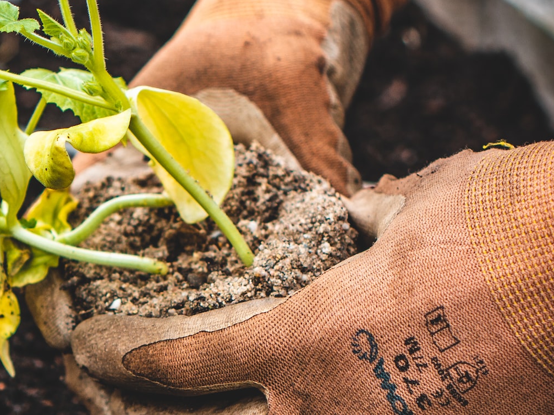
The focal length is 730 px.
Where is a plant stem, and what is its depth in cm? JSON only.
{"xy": [20, 78], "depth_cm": 24.0}
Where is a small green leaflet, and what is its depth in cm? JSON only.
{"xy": [4, 145], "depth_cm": 26.7}
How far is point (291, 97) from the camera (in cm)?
32.6
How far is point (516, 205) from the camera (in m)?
0.23
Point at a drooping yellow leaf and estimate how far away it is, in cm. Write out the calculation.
Pixel: (188, 145)
Edge pixels: (158, 89), (218, 202)
Span in pixels = sqrt((218 - 158)^2 + (202 - 89)^2) = 128 px
True span ≈ 4.9 cm
Depth = focal length * true span / span in pixels = 730 * 4.9 / 128 = 27.9 cm
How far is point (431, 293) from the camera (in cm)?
22.9
